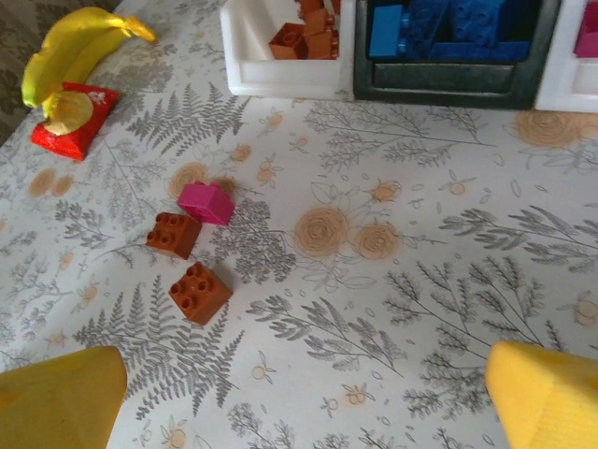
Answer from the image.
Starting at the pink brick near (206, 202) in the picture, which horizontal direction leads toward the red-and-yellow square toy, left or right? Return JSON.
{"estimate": "left"}
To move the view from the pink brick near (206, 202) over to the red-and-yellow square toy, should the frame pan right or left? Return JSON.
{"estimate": "left"}
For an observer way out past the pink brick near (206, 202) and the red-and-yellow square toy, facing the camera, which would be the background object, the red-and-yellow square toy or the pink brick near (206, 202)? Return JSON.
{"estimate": "the pink brick"}
